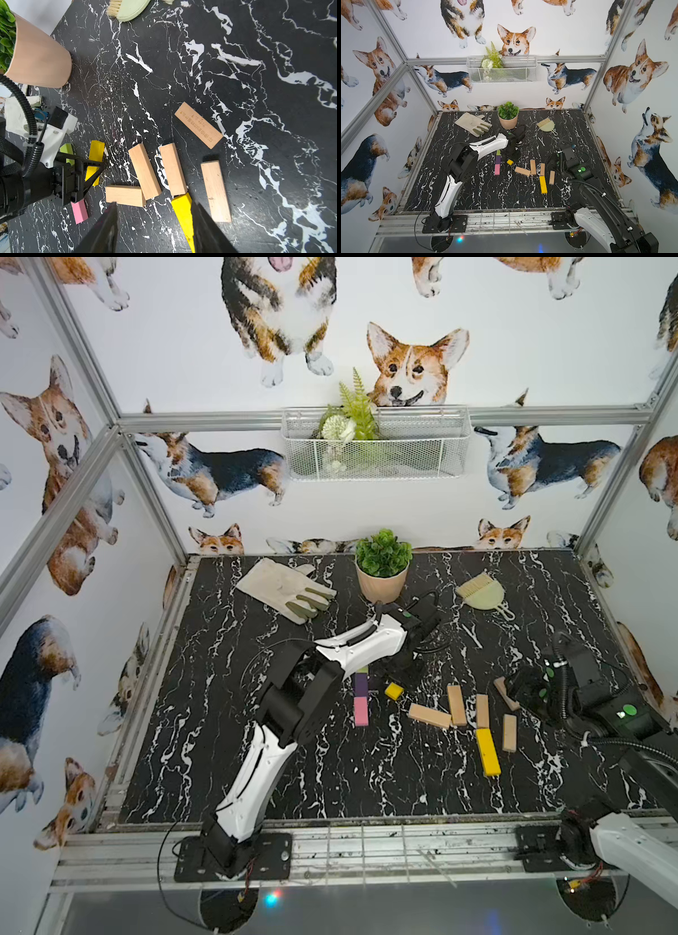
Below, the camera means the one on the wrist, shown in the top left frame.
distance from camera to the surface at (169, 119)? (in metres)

Around 0.252 m.

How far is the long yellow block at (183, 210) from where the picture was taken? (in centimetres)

Looks like 21.8 cm.

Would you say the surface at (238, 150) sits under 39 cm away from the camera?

yes

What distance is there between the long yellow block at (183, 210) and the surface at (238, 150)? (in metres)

Looks like 0.117 m.

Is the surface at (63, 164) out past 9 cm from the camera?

yes

